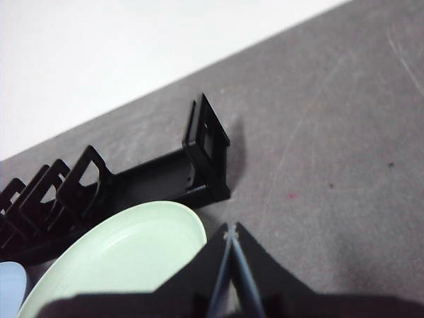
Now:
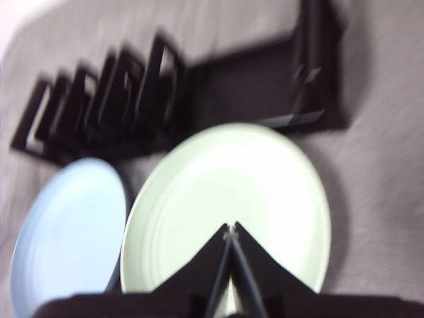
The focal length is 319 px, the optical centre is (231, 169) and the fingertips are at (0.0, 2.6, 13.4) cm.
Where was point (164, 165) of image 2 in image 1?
[81, 239]
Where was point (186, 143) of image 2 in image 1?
[102, 221]
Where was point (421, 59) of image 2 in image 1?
[274, 152]
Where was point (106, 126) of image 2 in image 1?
[26, 218]
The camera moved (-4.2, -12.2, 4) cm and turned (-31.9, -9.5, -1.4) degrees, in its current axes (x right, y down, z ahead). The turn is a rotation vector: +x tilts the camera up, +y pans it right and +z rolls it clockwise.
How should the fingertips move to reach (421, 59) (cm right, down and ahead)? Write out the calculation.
Match in image 1: (274, 152)
Lens distortion: small
With the camera's turn undone = (274, 152) rotated by (31.9, 9.5, 1.4) degrees = (350, -58)
Disparity in y = -58 − 59 = -117 px
Pixels from centre = -58 − 169 = -227 px
Depth = (focal length × move down − pixels from centre × move ahead) ÷ disparity = (319 × (-12.2) − (-227) × 4) ÷ (-117) = (-3891.8 − (-908)) ÷ (-117) = -2983.8 ÷ (-117) = 25.5 cm
Right of the camera = (x − centre x) × depth ÷ focal length = (421 − 231) × 25.5 ÷ 319 = 15.2 cm
Down from the camera = (y − centre y) × depth ÷ focal length = (59 − 169) × 25.5 ÷ 319 = -8.8 cm
Offset = (right, down, depth) − fingertips = (15.2, -8.8, 25.5) − (0.0, 2.6, 13.4) = (15.2, -11.4, 12.1) cm
Is that point where the fingertips would close? no
